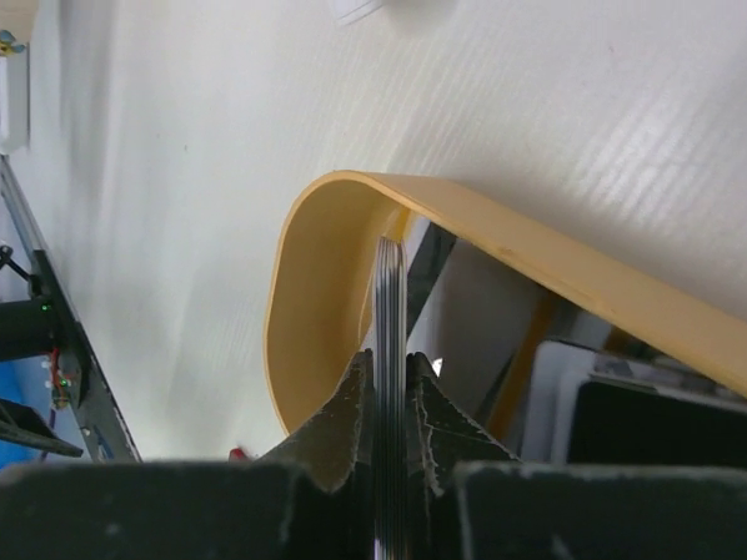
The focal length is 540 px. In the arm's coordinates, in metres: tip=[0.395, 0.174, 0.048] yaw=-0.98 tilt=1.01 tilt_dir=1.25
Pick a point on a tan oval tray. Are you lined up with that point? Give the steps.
Tan oval tray: at (355, 206)
Going straight down, the gripper lands at: (455, 344)
Error right in the image ≈ -0.038 m
Error up in the image ≈ 0.044 m
Image right, in the arm's axes = (cos(yaw), sin(yaw)) = (cos(-0.98), sin(-0.98)) = (0.557, -0.830)
Image up, in the arm's axes = (-sin(yaw), cos(yaw)) = (0.830, 0.557)
Move = error right × image right + error up × image up = -0.038 × (0.557, -0.830) + 0.044 × (0.830, 0.557) = (0.015, 0.056) m
New position = tip + move = (0.395, 0.174) + (0.015, 0.056) = (0.410, 0.230) m
Length of the move = √(0.015² + 0.056²) = 0.058 m
Lined up (within 0.02 m)? 0.058 ≥ 0.02, so no
